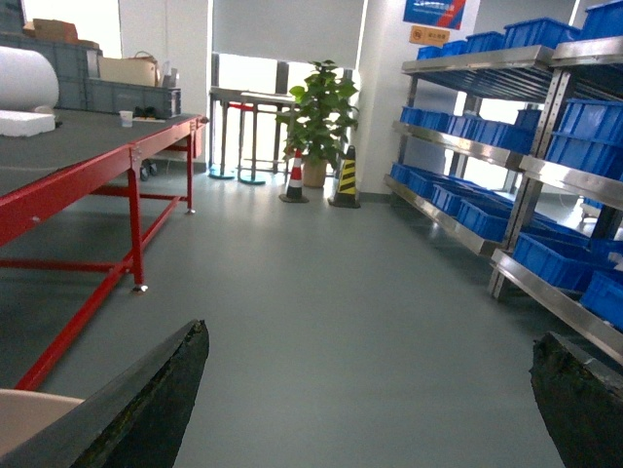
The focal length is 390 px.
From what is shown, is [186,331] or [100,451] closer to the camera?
[100,451]

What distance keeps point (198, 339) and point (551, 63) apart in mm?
2523

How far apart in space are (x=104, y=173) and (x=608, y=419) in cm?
173.7

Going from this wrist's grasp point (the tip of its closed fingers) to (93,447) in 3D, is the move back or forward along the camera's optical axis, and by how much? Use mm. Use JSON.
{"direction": "back", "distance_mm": 39}

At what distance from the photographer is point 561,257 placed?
189.4cm

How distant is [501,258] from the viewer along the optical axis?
2312mm

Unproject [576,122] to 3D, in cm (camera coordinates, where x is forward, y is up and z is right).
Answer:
(187.2, 57.8, 124.6)

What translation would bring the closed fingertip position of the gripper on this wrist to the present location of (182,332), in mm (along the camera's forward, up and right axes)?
(-10, 1, -41)

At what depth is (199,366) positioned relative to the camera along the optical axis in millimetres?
95

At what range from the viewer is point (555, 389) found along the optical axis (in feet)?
0.28

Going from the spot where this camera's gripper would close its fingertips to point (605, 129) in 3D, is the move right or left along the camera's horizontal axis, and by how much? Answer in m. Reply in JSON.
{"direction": "right", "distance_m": 1.259}

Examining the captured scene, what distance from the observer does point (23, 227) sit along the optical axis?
1024mm

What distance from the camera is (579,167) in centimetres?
183.5

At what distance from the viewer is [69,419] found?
2.58 inches

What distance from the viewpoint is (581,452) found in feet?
0.26

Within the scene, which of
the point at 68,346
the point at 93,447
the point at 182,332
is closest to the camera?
the point at 93,447

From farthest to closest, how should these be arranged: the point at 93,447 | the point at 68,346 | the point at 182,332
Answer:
the point at 68,346, the point at 182,332, the point at 93,447

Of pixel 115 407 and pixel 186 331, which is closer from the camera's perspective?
pixel 115 407

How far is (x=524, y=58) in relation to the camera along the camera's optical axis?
217.4 cm

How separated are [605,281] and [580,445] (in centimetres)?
209.7

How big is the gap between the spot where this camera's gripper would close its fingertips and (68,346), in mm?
1929

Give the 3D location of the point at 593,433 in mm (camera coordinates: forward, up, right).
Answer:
(76, -37, 54)

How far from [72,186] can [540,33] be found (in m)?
2.40

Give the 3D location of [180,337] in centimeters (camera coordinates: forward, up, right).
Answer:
(8.9, -2.2, -3.2)

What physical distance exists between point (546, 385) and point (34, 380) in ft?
5.53

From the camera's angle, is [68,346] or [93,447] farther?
[68,346]

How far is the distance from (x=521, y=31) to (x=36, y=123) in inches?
102.99
